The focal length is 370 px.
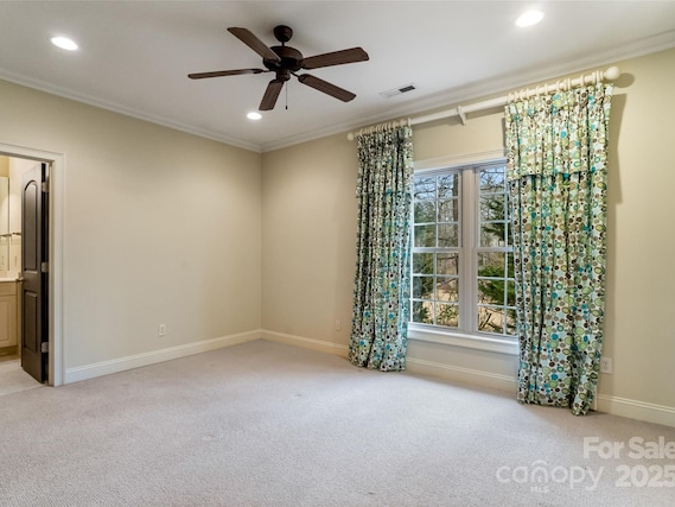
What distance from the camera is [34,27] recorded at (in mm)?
2397

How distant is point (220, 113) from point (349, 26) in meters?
1.98

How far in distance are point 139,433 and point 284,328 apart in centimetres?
258

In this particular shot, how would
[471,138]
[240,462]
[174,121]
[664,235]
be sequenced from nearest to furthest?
1. [240,462]
2. [664,235]
3. [471,138]
4. [174,121]

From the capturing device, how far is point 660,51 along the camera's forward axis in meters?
2.68

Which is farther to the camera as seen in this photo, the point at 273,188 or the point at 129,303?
the point at 273,188

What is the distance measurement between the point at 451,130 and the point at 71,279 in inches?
151

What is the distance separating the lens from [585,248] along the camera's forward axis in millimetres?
2827

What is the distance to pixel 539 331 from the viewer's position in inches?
117

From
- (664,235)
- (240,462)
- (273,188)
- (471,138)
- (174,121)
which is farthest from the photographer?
(273,188)

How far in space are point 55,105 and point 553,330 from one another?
4.67 metres

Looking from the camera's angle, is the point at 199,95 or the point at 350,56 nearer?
the point at 350,56

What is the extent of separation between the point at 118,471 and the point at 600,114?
3934mm

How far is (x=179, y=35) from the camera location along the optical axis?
2.51 metres

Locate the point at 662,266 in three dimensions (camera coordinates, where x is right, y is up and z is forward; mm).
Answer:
(2271, -91, 2664)

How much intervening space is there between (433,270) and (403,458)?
2.00m

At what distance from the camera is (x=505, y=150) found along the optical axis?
321cm

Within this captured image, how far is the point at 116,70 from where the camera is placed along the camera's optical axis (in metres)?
2.97

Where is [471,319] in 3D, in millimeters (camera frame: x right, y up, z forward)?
(1270, -631, 3563)

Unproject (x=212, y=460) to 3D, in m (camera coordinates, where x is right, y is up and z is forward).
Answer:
(-0.73, -1.21, 2.15)

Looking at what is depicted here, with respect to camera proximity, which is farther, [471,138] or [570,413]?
[471,138]

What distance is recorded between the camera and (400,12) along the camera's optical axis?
2326 millimetres

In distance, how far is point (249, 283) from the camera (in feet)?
16.6
